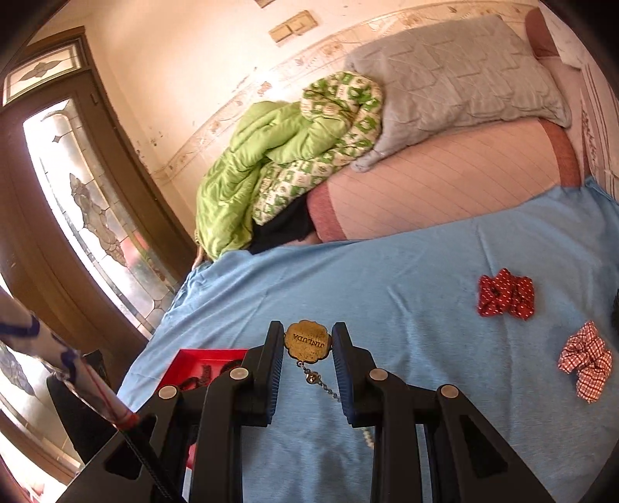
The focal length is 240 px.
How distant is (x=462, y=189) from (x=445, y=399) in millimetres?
536

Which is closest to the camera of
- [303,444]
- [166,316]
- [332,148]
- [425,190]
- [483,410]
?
[483,410]

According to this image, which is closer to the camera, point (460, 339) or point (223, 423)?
point (223, 423)

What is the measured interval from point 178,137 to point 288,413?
4.179ft

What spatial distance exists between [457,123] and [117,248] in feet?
4.584

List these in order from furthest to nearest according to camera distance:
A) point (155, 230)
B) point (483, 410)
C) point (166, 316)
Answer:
point (155, 230)
point (166, 316)
point (483, 410)

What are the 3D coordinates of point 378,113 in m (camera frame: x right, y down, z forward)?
(0.171, -0.360, 0.456)

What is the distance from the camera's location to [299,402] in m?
0.298

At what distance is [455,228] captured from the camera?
0.433 m

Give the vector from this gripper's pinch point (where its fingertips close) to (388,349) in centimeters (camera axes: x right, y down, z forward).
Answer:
(11.5, 7.9, 17.6)

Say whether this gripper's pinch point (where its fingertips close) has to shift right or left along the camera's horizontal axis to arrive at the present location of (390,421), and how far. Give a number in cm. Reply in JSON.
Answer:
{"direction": "right", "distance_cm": 2.4}

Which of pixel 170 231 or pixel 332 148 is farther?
pixel 170 231

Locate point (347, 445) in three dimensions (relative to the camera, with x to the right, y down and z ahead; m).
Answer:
(0.048, 0.208, 0.215)

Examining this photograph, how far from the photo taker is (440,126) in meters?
0.401

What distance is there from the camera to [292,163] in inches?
25.23

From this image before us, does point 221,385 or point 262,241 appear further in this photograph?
point 262,241

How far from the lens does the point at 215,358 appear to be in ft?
1.457

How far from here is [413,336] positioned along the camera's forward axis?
300 mm

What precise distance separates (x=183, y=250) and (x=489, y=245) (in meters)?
1.369

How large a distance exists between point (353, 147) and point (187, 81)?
904 millimetres

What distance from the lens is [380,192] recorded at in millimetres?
535

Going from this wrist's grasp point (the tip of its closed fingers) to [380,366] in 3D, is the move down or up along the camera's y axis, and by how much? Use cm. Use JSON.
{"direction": "down", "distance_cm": 9.9}

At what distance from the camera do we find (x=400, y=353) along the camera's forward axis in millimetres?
289

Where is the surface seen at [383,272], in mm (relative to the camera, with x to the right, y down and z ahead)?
(152, 11, 447)

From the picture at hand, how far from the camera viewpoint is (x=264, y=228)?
77.4 centimetres

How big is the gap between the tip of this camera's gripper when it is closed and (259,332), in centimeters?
36.6

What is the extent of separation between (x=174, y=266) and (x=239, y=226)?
0.643 m
